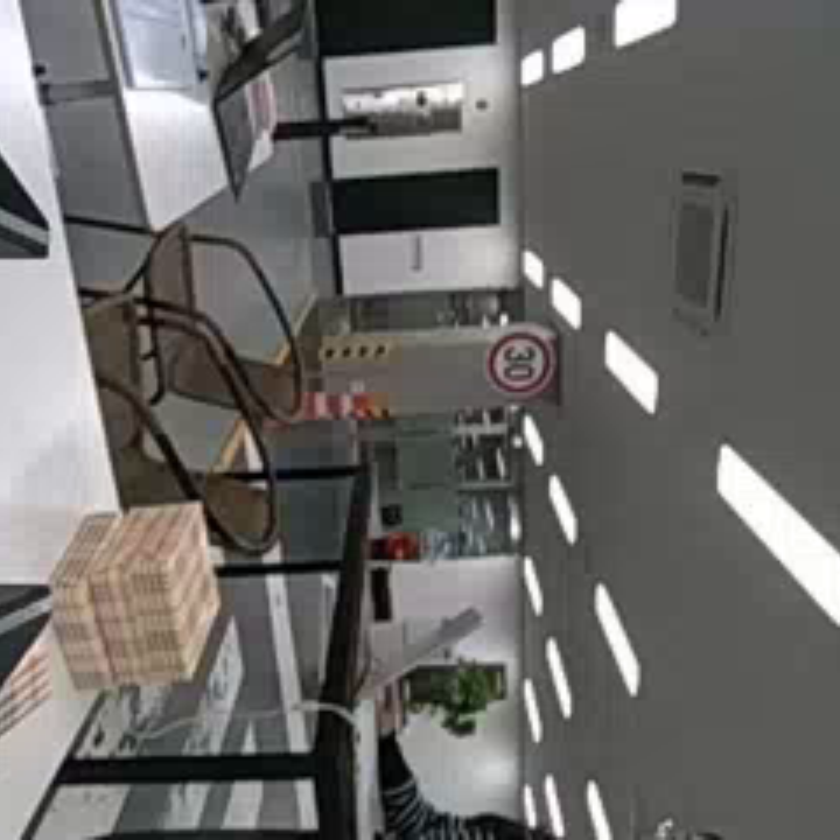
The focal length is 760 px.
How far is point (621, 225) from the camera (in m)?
5.261
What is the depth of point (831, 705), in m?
3.074
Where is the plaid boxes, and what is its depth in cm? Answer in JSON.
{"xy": [152, 593], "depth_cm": 55.5}
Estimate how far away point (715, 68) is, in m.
3.690
